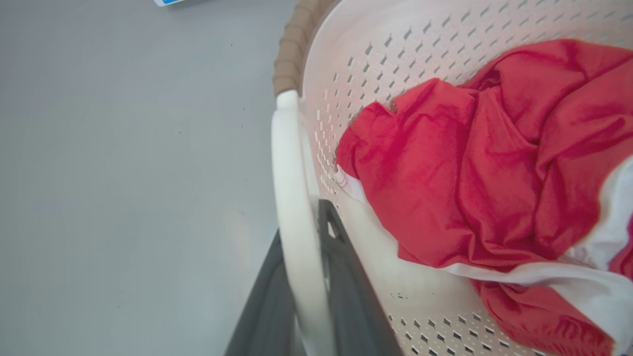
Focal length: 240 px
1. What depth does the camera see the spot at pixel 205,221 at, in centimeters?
Somewhere near 24.3 centimeters.
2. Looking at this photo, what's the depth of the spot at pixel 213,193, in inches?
The camera is 9.7 inches from the spot at pixel 213,193.
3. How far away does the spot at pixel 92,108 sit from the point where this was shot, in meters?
Its depth is about 0.264 meters.
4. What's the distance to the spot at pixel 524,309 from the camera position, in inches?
5.7 inches, roughly.
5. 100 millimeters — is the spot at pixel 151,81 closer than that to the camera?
Nope
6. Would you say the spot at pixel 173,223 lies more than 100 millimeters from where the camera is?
Yep
